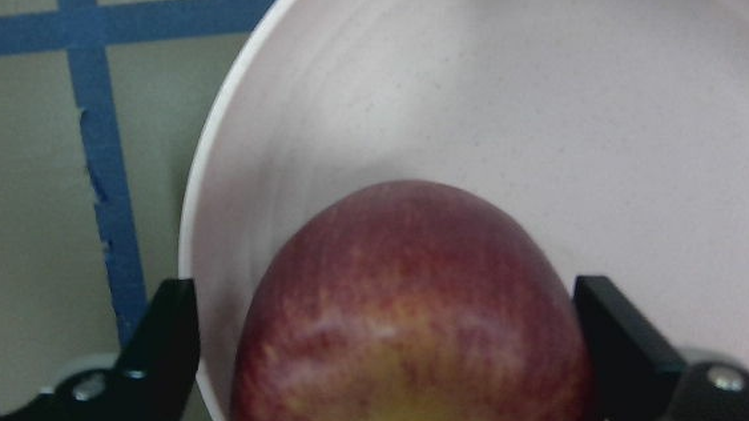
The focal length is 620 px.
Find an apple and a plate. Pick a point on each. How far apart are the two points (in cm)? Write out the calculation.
Apple: pixel (415, 333), depth ≈ 11.0 cm
Plate: pixel (503, 67), depth ≈ 15.7 cm
Difference in the image plane ≈ 6.0 cm
Depth difference = 15.7 - 11.0 = 4.7 cm
Total distance = √(difference in the image plane² + depth difference²) = √(6.0² + 4.7²) = 7.6 cm
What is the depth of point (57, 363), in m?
0.18
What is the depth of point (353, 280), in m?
0.12
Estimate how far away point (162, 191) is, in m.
0.17
